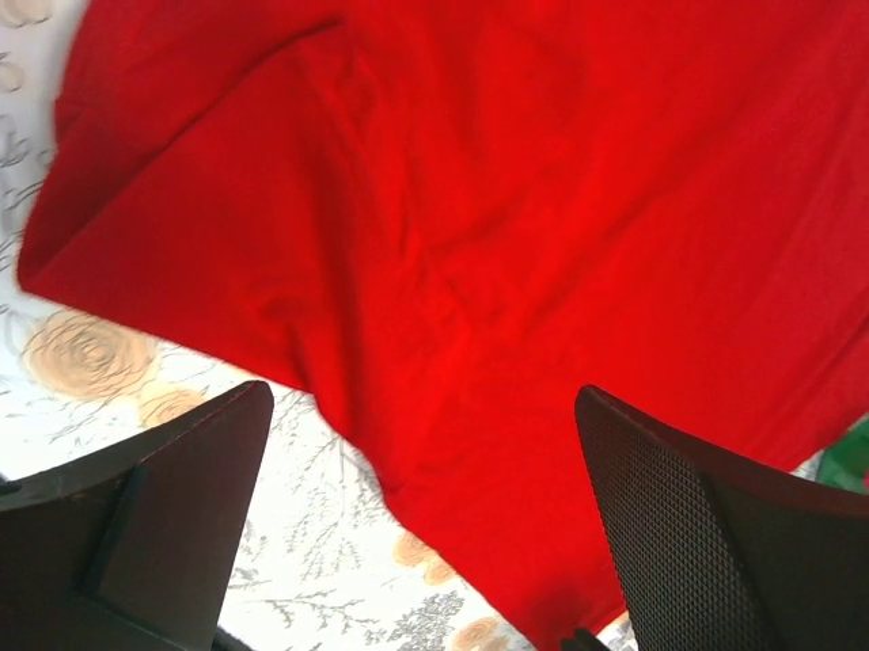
hand lateral shift for the red cloth @ <448, 213>: 1.1 cm right
the red cloth @ <448, 213> forward distance from tips along the tool axis: 9.1 cm
